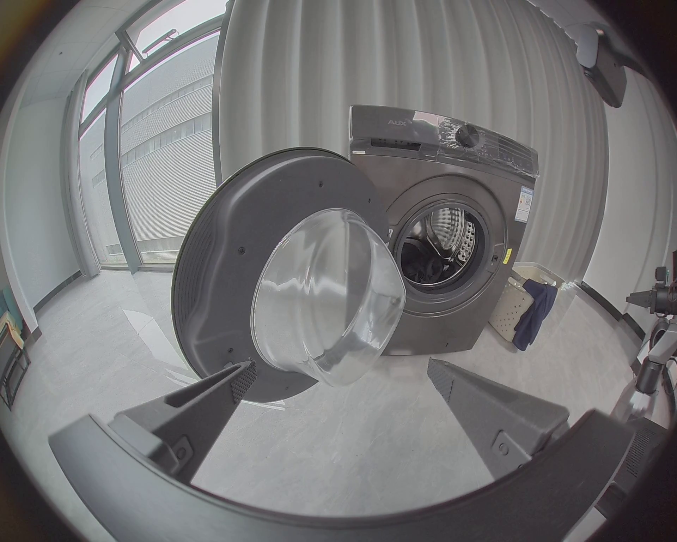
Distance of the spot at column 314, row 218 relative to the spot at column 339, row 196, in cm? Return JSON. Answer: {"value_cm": 5.7}
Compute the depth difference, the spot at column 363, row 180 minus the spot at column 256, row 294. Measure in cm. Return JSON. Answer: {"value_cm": 9.1}
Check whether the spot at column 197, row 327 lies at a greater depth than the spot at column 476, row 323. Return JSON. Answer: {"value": false}
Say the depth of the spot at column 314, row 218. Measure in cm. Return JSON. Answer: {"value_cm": 23.3}
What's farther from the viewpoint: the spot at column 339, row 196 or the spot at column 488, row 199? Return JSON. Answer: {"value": "spot at column 488, row 199"}
